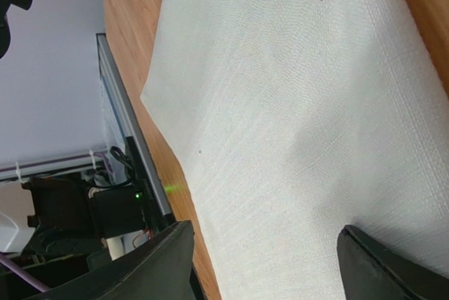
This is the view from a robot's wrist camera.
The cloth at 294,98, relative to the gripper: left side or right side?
Pretty sure it's right.
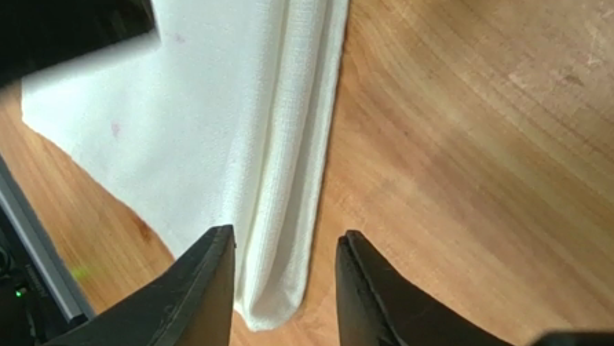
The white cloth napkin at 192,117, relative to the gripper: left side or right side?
Pretty sure it's left.
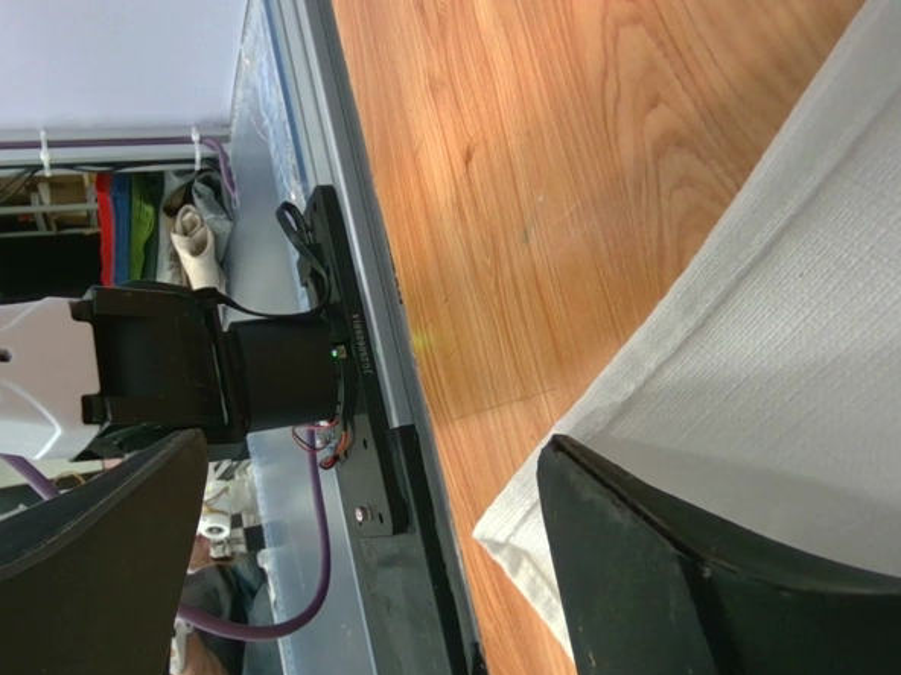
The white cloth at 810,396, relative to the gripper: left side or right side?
Pretty sure it's right.
